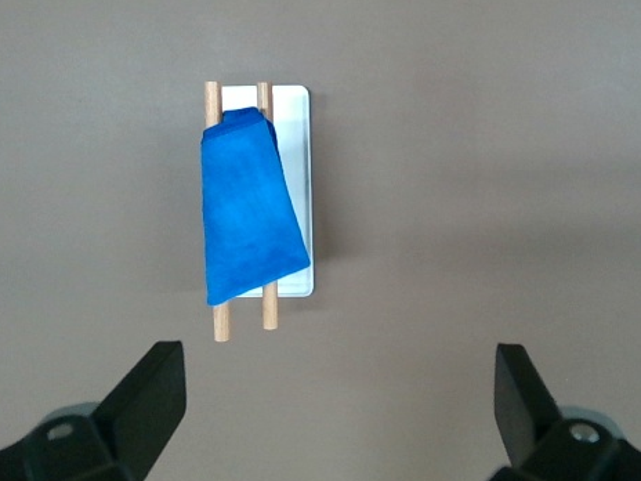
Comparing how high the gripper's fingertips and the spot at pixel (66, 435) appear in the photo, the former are higher.
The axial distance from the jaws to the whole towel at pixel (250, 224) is 32.0 cm.
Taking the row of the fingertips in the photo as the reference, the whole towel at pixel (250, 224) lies above it.
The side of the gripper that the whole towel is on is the left.
